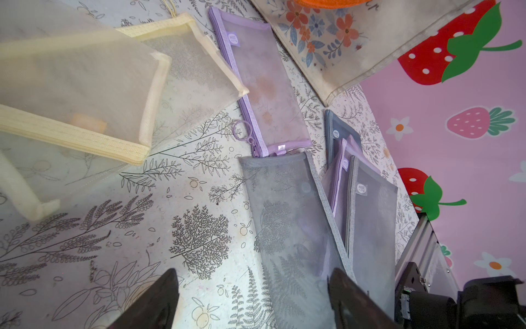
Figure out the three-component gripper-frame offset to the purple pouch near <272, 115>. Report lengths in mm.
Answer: right by 24 mm / up by 32 mm / forward by 218 mm
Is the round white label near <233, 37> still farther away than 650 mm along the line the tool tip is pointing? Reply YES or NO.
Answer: NO
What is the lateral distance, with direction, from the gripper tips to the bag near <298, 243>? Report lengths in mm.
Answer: right by 54 mm
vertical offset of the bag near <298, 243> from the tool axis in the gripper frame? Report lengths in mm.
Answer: down by 98 mm
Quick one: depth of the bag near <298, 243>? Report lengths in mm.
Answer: 237 mm
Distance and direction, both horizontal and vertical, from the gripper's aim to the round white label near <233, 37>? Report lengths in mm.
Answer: left by 35 mm / up by 130 mm
